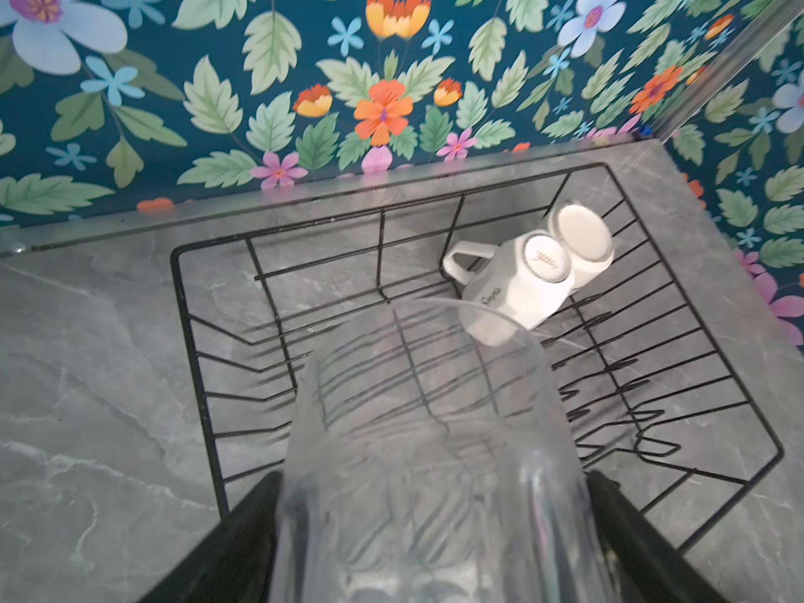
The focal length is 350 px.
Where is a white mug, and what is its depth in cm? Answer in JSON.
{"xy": [523, 283], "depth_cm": 29.8}
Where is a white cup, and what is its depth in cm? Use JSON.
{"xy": [575, 226], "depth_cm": 38.2}
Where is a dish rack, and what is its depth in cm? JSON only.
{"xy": [670, 428], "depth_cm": 44.9}
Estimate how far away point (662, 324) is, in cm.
51.2
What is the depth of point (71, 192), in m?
0.325
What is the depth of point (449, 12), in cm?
33.6
